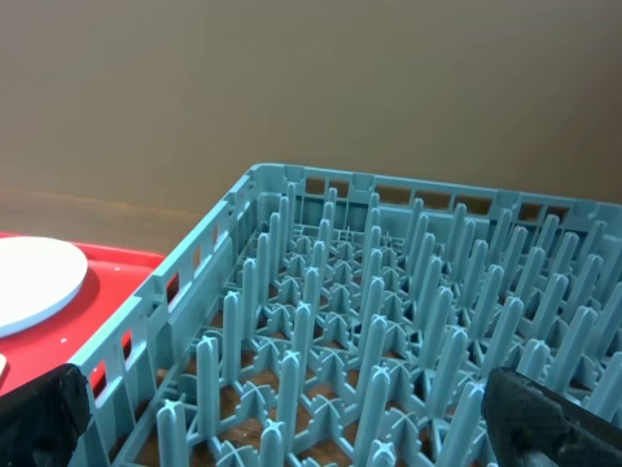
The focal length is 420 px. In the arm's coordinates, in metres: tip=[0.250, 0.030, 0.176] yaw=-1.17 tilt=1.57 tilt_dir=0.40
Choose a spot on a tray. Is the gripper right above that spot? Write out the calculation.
Tray: at (36, 349)
Going straight down, the gripper lands: below the picture
Offset right in the picture: about -0.208 m
Offset up in the picture: about 0.217 m
Picture right, in the arm's axes = (cos(yaw), sin(yaw)) = (cos(-1.17), sin(-1.17)) = (0.390, -0.921)
Picture up, in the arm's axes = (-sin(yaw), cos(yaw)) = (0.921, 0.390)
Move = offset right * picture right + offset up * picture up = -0.208 * (0.390, -0.921) + 0.217 * (0.921, 0.390) = (0.119, 0.276) m
New position = tip + move = (0.250, 0.030) + (0.119, 0.276) = (0.369, 0.306) m
Distance to move = sqrt(0.119^2 + 0.276^2) = 0.301 m
Lined up (within 0.02 m)? 0.301 >= 0.02, so no
